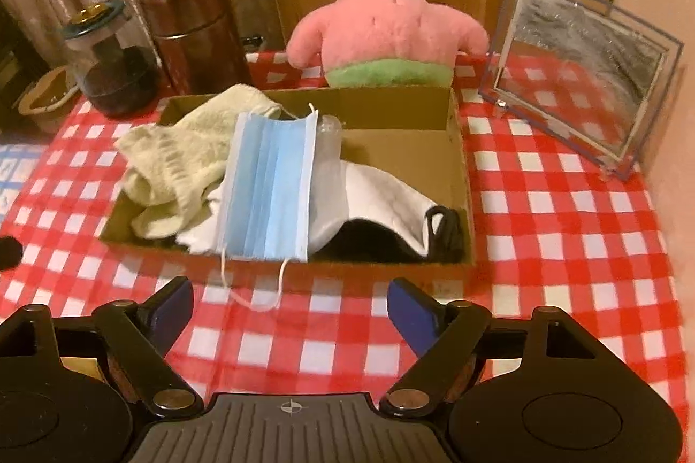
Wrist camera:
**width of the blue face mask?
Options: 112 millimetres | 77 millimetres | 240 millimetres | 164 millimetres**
77 millimetres

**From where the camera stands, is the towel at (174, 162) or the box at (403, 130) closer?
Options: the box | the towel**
the towel

